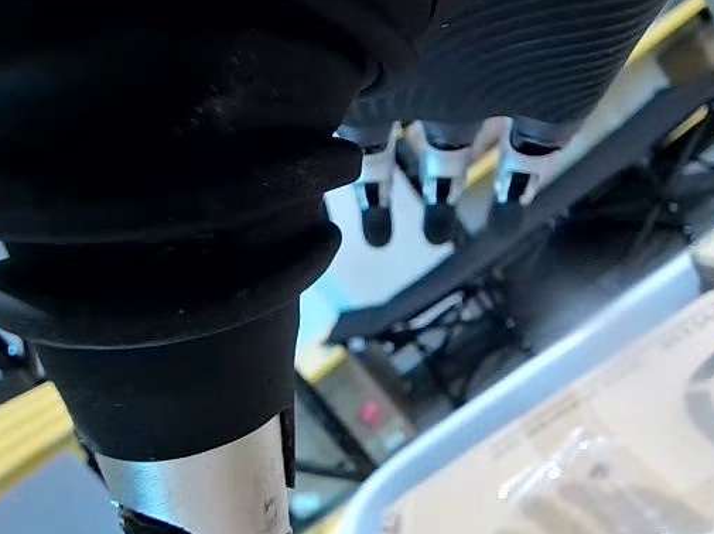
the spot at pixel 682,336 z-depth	21.0 cm.
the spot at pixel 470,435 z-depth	28.2 cm.
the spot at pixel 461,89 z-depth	9.3 cm.
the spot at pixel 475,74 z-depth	8.8 cm.
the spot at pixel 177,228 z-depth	5.1 cm.
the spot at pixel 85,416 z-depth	6.5 cm.
